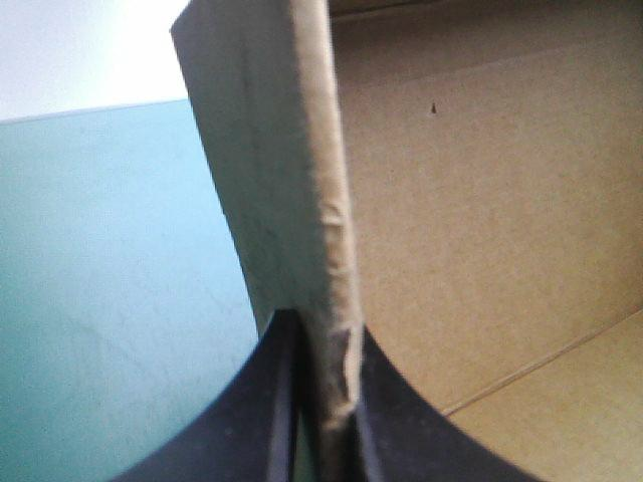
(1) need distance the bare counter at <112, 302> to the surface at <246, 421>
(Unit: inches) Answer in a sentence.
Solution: I'd say 15 inches.
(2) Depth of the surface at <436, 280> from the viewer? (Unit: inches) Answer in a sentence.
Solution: It's roughly 9 inches from the lens.
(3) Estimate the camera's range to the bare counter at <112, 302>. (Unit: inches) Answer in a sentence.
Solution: The camera is 16 inches from the bare counter at <112, 302>.
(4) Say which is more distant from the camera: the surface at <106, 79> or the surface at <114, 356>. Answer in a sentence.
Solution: That's the surface at <106, 79>.
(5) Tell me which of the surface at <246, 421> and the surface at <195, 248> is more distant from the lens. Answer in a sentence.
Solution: The more distant is the surface at <195, 248>.
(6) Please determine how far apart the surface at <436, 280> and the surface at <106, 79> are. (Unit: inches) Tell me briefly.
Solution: roughly 18 inches
